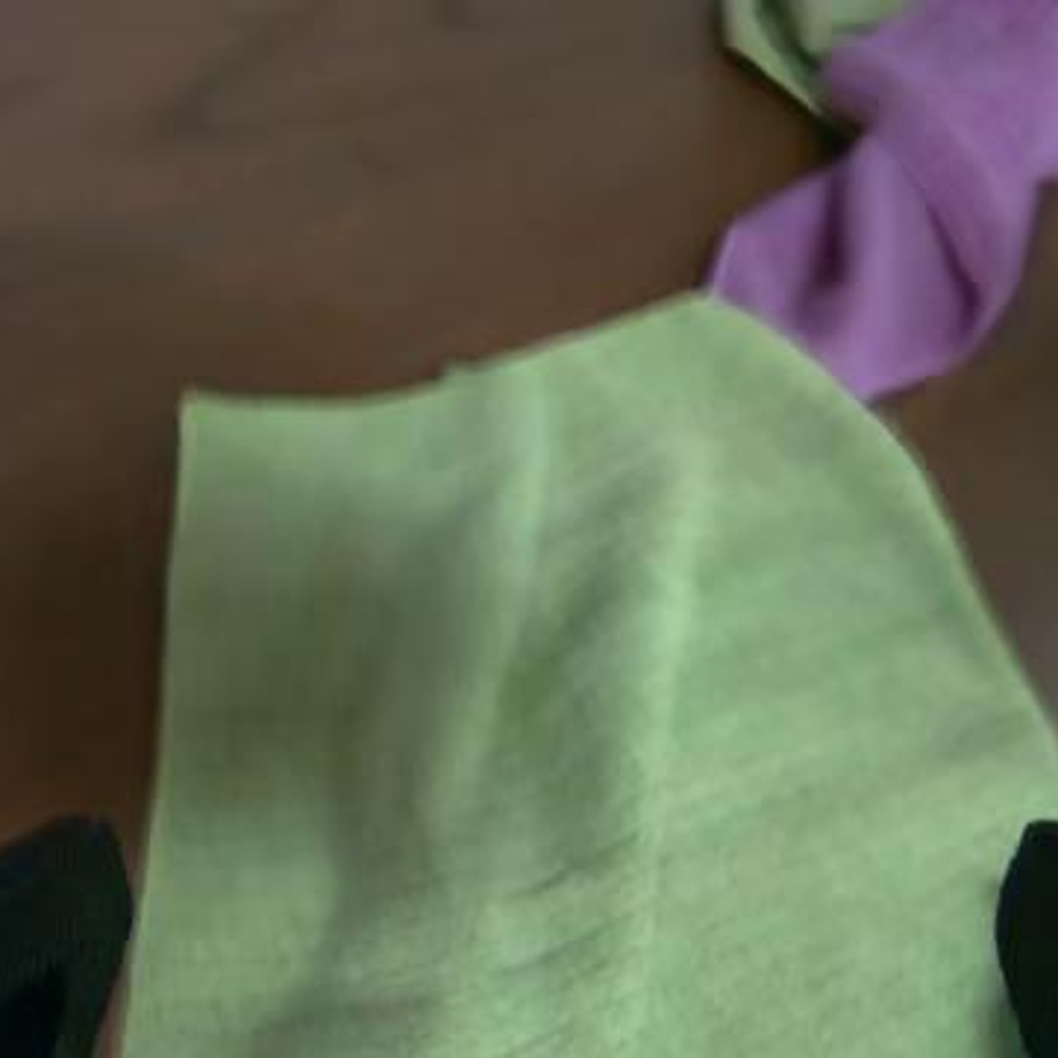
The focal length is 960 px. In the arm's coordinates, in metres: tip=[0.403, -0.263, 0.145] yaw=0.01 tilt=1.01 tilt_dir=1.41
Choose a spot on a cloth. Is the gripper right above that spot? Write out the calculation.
Cloth: pixel (612, 762)
Going straight down, the gripper lands at: (378, 993)
Gap right in the picture ≈ 0.058 m
Gap up in the picture ≈ 0.059 m
Picture right, in the arm's axes = (cos(yaw), sin(yaw)) = (cos(0.01), sin(0.01)) = (1.000, 0.010)
Picture up, in the arm's axes = (-sin(yaw), cos(yaw)) = (-0.010, 1.000)
Move = gap right × picture right + gap up × picture up = 0.058 × (1.000, 0.010) + 0.059 × (-0.010, 1.000) = (0.057, 0.060) m
Target = tip + move = (0.403, -0.263) + (0.057, 0.060) = (0.460, -0.203) m
Length of the move = √(0.057² + 0.060²) = 0.083 m
Lined up (within 0.02 m)? 0.083 ≥ 0.02, so no
